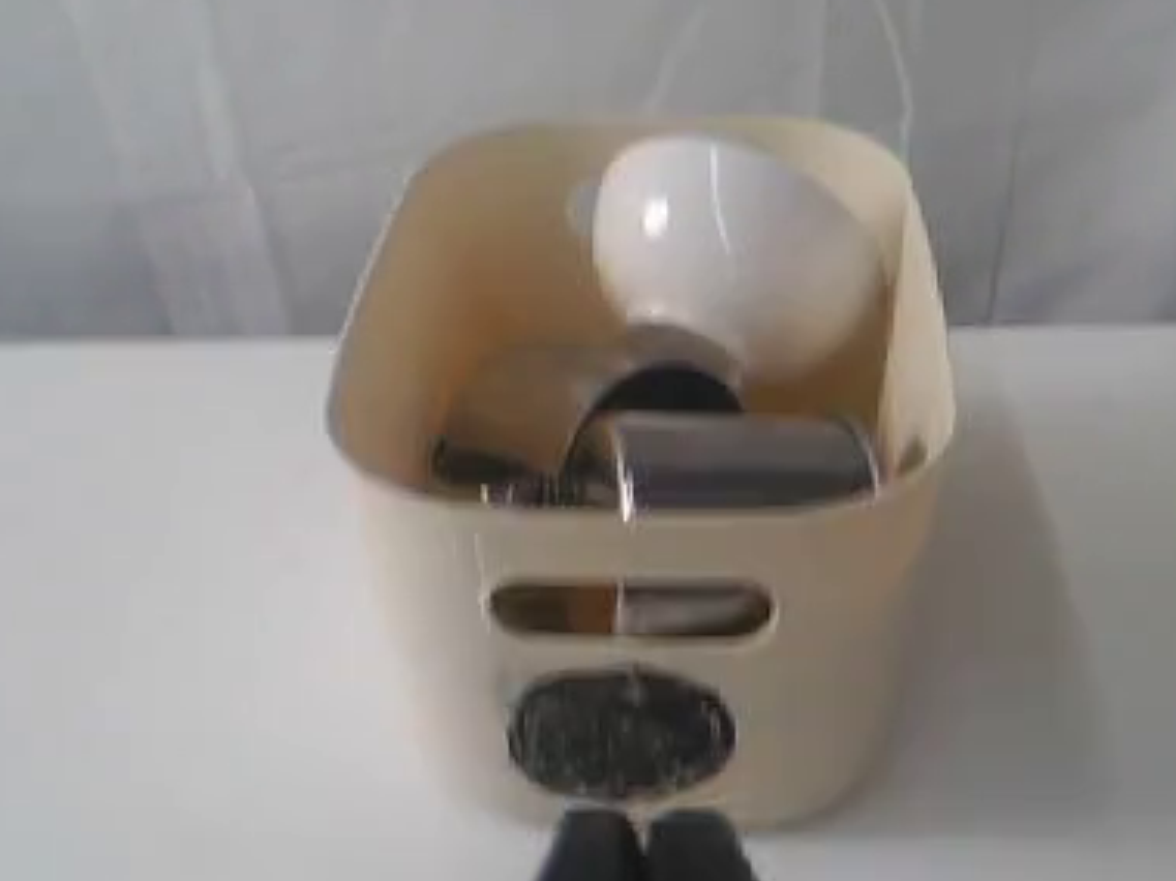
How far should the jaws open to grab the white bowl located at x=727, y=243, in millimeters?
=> Approximately 63 millimeters.
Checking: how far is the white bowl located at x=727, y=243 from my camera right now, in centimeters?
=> Approximately 51.0 centimeters.
